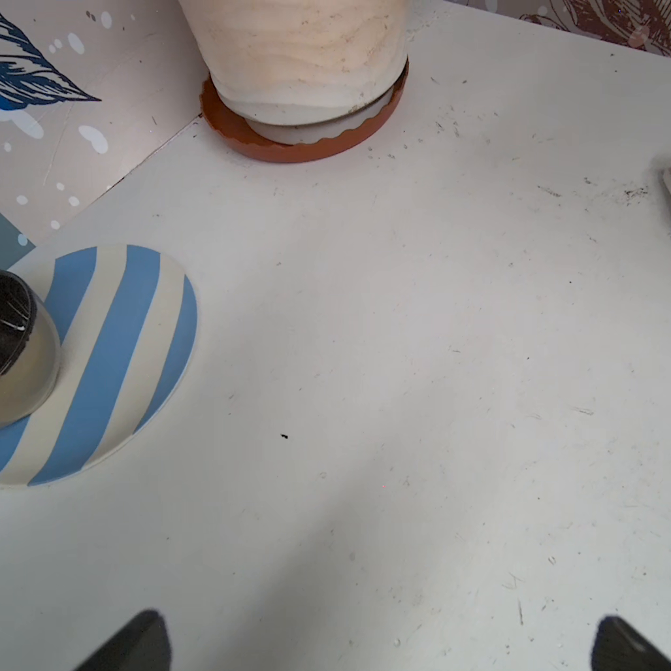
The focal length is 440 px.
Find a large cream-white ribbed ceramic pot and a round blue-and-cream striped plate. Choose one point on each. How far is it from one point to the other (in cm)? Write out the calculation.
Large cream-white ribbed ceramic pot: pixel (306, 61), depth ~ 37.4 cm
Round blue-and-cream striped plate: pixel (118, 295), depth ~ 36.7 cm
Difference in the image plane ~ 24.4 cm
Depth difference = 37.4 - 36.7 = 0.7 cm
Distance = sqrt(difference in the image plane**2 + depth difference**2) = sqrt(24.4**2 + 0.7**2) = 24.4 cm
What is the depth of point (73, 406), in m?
0.321
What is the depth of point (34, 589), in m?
0.267
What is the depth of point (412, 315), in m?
0.330
